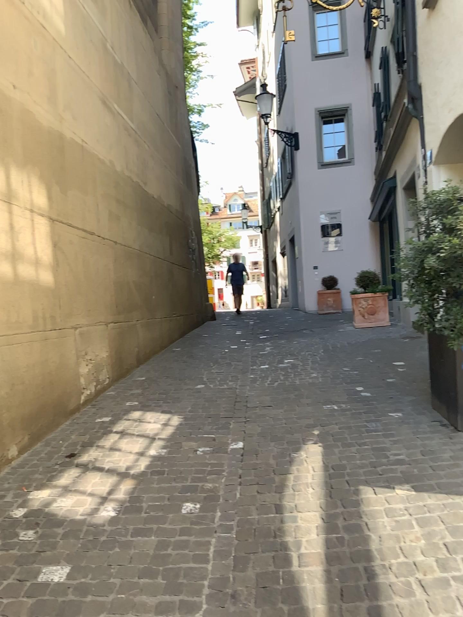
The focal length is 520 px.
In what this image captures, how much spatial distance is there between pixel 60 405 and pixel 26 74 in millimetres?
2567

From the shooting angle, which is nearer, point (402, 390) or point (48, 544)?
point (48, 544)

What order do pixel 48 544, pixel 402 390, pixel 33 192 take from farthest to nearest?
pixel 402 390 → pixel 33 192 → pixel 48 544

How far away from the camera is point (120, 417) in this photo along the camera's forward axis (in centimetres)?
414

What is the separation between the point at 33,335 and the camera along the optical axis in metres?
3.74

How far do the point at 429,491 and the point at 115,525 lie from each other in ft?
5.08

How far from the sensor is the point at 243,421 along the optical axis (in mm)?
3922

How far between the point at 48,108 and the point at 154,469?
3090mm

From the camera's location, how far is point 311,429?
3.64m

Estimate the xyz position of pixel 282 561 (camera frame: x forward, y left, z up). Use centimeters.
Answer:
(212, -20, -105)

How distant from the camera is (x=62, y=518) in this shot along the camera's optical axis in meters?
2.57

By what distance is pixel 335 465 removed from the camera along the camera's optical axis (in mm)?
2984

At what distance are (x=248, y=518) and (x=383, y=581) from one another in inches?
29.4

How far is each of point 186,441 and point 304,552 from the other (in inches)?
60.3

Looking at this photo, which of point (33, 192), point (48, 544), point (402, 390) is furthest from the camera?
point (402, 390)

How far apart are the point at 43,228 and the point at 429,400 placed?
3.31 metres

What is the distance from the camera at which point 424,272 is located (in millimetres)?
3479

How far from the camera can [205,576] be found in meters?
2.08

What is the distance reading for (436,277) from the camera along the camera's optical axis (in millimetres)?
3389

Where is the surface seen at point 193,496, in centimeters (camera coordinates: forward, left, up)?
(275, 21, -101)

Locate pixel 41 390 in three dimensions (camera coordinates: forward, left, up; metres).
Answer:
(3.79, 1.41, -0.62)
